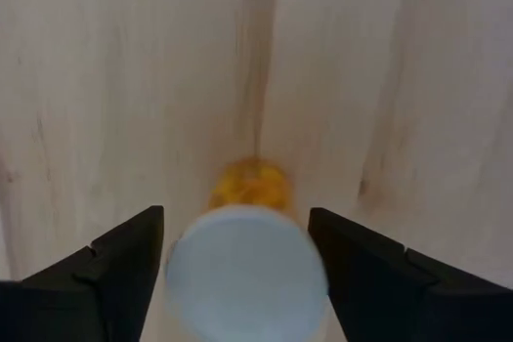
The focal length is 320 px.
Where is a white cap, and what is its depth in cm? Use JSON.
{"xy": [247, 282], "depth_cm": 8.2}
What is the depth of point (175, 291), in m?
0.084
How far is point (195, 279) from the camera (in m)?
0.083
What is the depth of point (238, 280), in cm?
8.2
